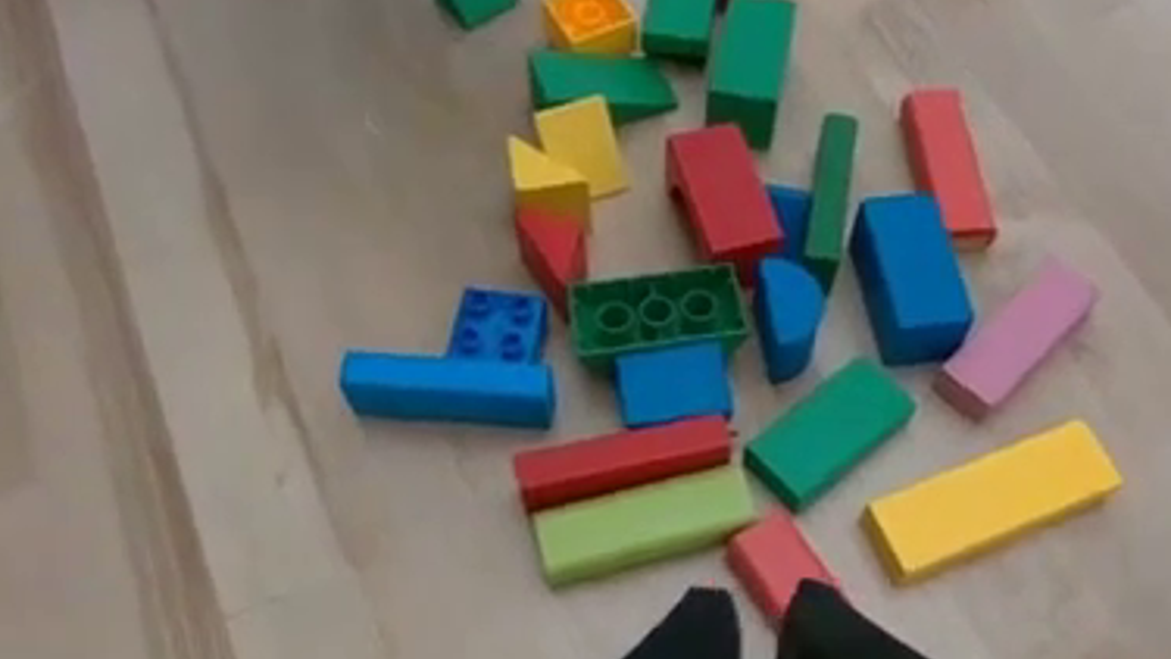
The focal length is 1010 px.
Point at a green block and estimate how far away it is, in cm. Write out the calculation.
Position in the image: (857, 410)
Opposite edges: (803, 401), (855, 463)
Size in the image = sqrt((855 - 803)^2 + (463 - 401)^2) = 81 px
Actual size: about 3.0 cm
Depth = focal length * actual size / size in the image = 1010 * 3.0 / 81 = 37.4 cm
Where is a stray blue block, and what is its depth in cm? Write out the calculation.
Position in the image: (904, 257)
Opposite edges: (890, 196), (933, 360)
Size in the image = sqrt((933 - 890)^2 + (360 - 196)^2) = 170 px
Actual size: about 6.7 cm
Depth = focal length * actual size / size in the image = 1010 * 6.7 / 170 = 39.8 cm
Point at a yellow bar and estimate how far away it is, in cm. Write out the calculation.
Position in the image: (1044, 476)
Opposite edges: (975, 460), (1007, 535)
Size in the image = sqrt((1007 - 975)^2 + (535 - 460)^2) = 82 px
Actual size: about 2.9 cm
Depth = focal length * actual size / size in the image = 1010 * 2.9 / 82 = 35.7 cm
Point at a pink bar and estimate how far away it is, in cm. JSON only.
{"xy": [1022, 332], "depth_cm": 38.7}
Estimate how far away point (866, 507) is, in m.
0.356
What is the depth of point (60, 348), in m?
0.393
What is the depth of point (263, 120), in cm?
44.4
